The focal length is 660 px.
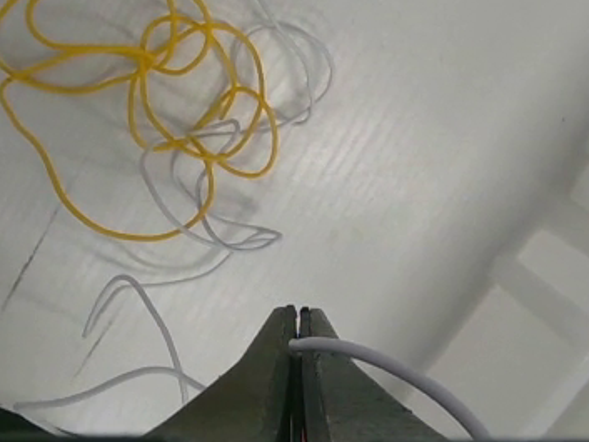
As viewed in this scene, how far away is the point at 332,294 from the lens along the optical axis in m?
0.297

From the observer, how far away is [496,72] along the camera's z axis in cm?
27.7

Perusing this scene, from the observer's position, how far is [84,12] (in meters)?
0.234

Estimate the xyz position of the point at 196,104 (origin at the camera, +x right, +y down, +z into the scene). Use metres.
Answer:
(-0.038, -0.045, 0.254)

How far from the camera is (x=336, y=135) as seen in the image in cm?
27.1

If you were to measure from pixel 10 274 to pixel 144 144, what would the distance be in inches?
2.95

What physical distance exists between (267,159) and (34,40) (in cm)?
9.6

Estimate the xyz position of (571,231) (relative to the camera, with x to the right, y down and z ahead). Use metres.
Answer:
(0.123, 0.005, 0.289)

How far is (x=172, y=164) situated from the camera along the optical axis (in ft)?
0.852

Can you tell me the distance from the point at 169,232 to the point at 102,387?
7.9 centimetres

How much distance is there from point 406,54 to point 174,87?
0.306ft

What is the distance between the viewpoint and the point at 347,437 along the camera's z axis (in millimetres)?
75

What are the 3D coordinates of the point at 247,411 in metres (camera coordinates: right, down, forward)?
(-0.006, 0.025, 0.085)

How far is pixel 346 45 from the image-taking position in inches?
10.18

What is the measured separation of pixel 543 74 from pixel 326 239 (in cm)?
11.8

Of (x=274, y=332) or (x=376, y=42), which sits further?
(x=376, y=42)

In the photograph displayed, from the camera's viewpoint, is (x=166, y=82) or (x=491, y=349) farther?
(x=491, y=349)

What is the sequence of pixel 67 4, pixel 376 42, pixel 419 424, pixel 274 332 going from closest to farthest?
pixel 419 424 < pixel 274 332 < pixel 67 4 < pixel 376 42

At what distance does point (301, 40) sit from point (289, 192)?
6.1cm

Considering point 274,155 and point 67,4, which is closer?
point 67,4

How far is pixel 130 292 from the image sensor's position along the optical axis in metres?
0.275

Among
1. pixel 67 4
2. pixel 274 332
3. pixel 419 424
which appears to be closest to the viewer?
pixel 419 424

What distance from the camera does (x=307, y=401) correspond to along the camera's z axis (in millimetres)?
90
